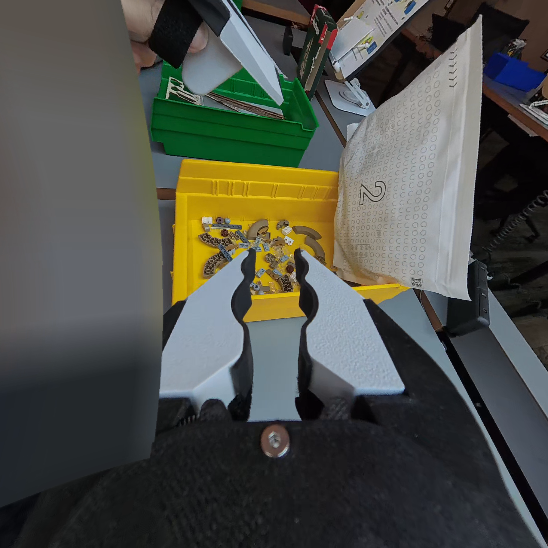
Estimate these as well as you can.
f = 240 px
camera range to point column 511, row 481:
28.6 centimetres
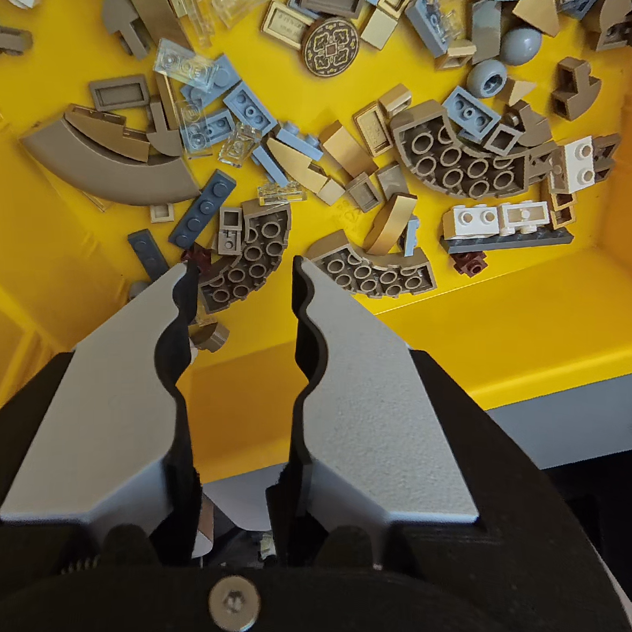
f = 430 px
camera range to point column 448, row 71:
13.4 centimetres
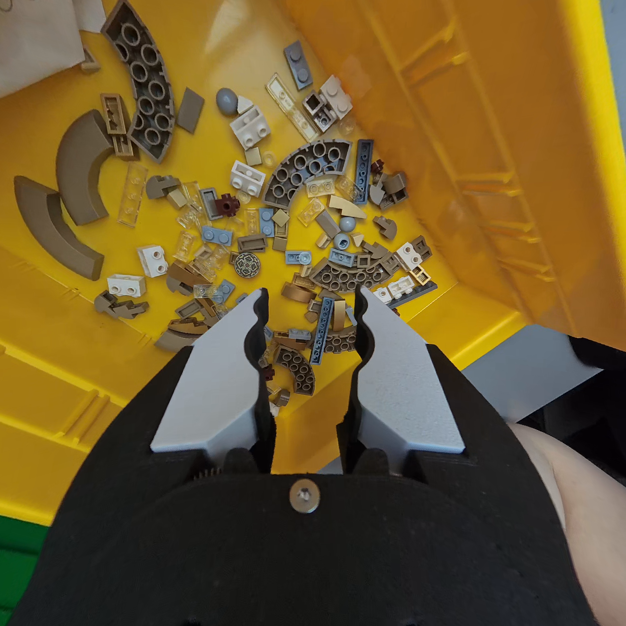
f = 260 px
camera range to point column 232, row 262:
16.1 centimetres
